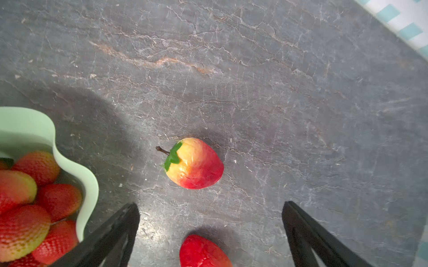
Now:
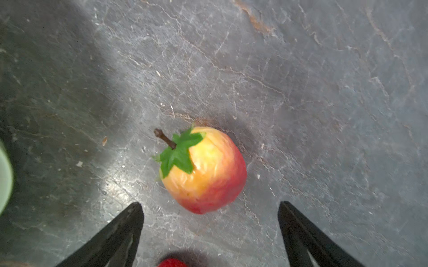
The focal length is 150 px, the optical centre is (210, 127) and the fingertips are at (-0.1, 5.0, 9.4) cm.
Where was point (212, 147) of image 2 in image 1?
[187, 146]
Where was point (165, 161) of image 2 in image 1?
[166, 163]
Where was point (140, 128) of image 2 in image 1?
[150, 153]
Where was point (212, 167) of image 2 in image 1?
[190, 156]
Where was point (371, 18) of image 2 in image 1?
[276, 37]
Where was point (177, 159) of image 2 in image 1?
[171, 159]
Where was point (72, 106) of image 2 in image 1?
[110, 152]
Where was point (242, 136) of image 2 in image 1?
[215, 138]
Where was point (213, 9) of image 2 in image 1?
[174, 72]
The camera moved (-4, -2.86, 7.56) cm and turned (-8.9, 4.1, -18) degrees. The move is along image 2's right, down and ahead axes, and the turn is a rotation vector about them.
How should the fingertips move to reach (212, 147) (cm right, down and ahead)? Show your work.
In image 1: (187, 146)
Lens distortion: small
With the camera's turn undone = (187, 146) rotated by (8.9, -4.1, 18) degrees = (175, 113)
Disparity in x = 175 − 212 = -37 px
Pixels from centre = 175 − 210 = -35 px
Depth = (focal length × move right − pixels from centre × move ahead) ÷ disparity = (150 × (-4) − (-35) × 7.56) ÷ (-37) = (-600 − (-264.6)) ÷ (-37) = -335.4 ÷ (-37) = 9.1 cm
Right of the camera = (x − centre x) × depth ÷ focal length = (212 − 210) × 9.1 ÷ 150 = 0.1 cm
Down from the camera = (y − centre y) × depth ÷ focal length = (147 − 127) × 9.1 ÷ 150 = 1.2 cm
Offset = (right, down, depth) − fingertips = (0.1, 1.2, 9.1) − (-0.1, 5.0, 9.4) = (0.2, -3.8, -0.3) cm
Is that point where the fingertips would close? no
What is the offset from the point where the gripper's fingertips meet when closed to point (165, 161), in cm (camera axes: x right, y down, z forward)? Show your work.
In image 1: (166, 163)
Lens distortion: small
With the camera's turn undone = (166, 163) rotated by (8.9, -4.1, 18) degrees = (150, 123)
Disparity in y = 123 − 161 = -38 px
Pixels from centre = 123 − 127 = -4 px
Depth = (focal length × move down − pixels from centre × move ahead) ÷ disparity = (150 × (-2.86) − (-4) × 7.56) ÷ (-38) = (-429 − (-30.24)) ÷ (-38) = -398.76 ÷ (-38) = 10.5 cm
Right of the camera ≈ -3.2 cm
Down from the camera ≈ 2.2 cm
Offset = (right, down, depth) − fingertips = (-3.2, 2.2, 10.5) − (-0.1, 5.0, 9.4) = (-3.1, -2.8, 1.1) cm
Is that point where the fingertips would close? no
